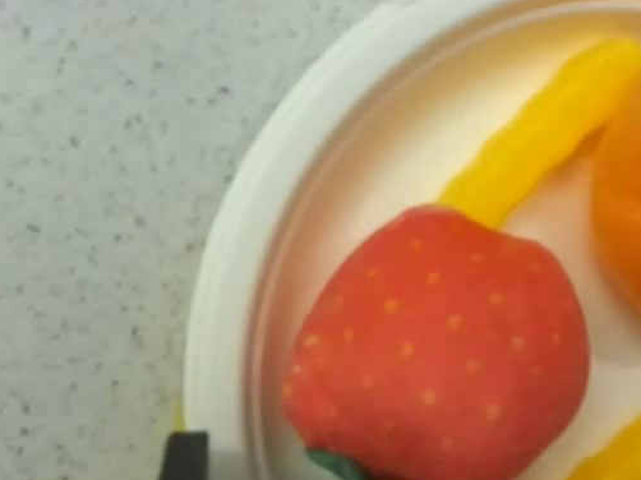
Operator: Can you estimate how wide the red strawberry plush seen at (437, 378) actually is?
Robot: 53 mm
